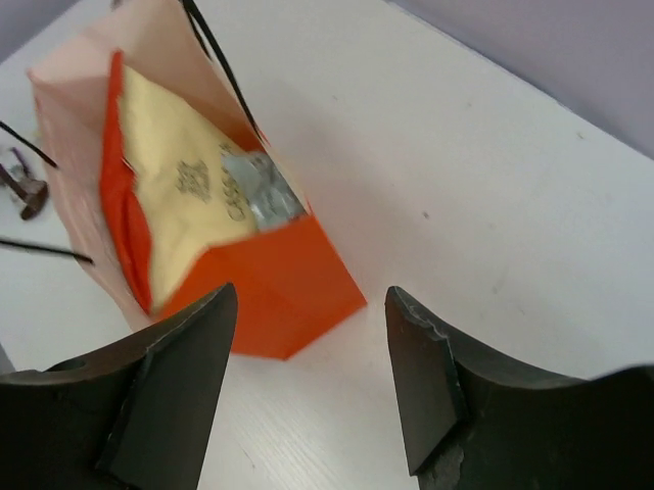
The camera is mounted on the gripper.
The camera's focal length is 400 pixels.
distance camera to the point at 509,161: 18.6 inches.
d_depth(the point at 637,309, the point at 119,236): 6.2 inches.
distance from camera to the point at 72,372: 2.8 inches.
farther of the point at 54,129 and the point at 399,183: The point at 399,183.
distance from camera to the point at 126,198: 9.9 inches.
